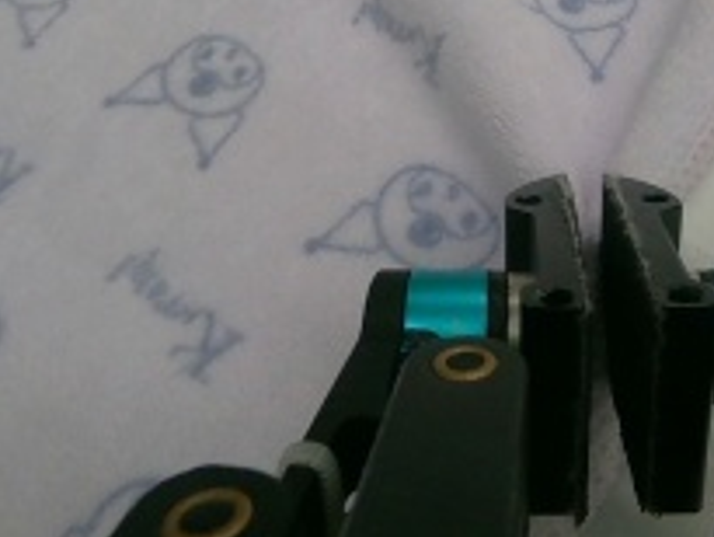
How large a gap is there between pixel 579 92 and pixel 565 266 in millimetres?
45

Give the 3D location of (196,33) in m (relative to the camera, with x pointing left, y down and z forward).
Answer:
(0.030, -0.045, 0.151)

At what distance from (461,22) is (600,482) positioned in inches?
3.20

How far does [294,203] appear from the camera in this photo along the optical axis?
0.390 feet

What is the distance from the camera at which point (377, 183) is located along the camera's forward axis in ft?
0.381

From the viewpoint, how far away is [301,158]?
12.4cm

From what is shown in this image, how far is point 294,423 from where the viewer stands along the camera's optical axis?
10.0cm

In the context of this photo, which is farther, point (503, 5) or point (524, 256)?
point (503, 5)

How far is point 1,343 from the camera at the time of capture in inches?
4.83

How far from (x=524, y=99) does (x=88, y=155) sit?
0.251 ft

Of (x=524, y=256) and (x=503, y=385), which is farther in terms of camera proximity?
(x=524, y=256)

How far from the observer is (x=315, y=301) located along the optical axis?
0.351ft

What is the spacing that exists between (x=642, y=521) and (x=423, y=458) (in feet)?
0.115

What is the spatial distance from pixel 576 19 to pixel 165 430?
0.090 m

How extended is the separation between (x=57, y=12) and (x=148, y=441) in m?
0.107

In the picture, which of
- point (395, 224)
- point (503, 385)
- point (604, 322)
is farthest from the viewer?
point (395, 224)

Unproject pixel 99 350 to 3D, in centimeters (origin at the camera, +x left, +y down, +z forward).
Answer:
(3.5, 1.1, 11.6)

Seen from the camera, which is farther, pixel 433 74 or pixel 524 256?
pixel 433 74

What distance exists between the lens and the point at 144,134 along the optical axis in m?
0.139

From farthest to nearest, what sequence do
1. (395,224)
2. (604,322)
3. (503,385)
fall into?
1. (395,224)
2. (604,322)
3. (503,385)

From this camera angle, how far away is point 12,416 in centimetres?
11.4

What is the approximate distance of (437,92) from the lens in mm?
123

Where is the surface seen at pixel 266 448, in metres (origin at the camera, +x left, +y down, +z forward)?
(0.011, 0.022, 0.100)
